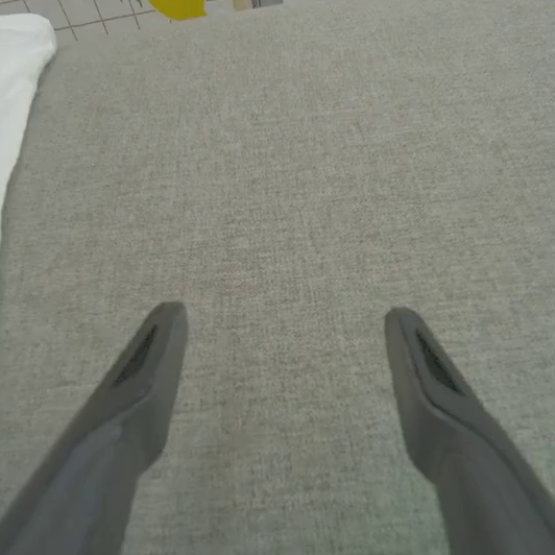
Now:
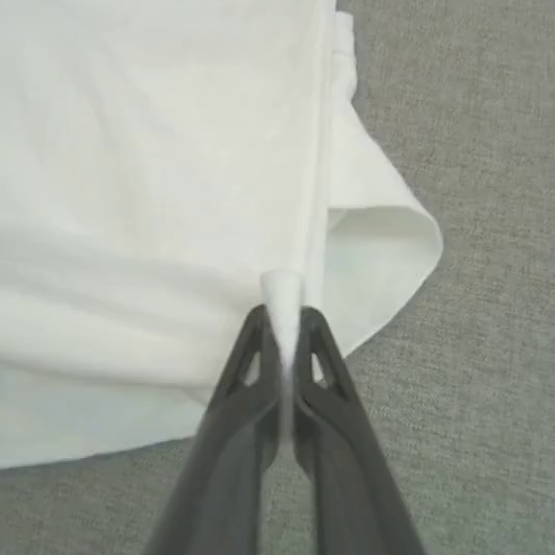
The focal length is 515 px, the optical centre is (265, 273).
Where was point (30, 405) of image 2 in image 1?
out of view
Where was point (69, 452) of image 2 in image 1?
out of view
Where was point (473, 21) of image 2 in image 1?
[203, 214]
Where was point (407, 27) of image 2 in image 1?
[126, 245]
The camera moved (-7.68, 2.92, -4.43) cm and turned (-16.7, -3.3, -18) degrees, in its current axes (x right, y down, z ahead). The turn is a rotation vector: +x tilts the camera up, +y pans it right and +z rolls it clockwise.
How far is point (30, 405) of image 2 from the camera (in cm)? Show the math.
Same point in image 1: out of view, so can't triangulate
Depth ~ 13.9 cm
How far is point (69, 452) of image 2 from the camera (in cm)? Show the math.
Same point in image 1: out of view, so can't triangulate
Depth ~ 13.7 cm
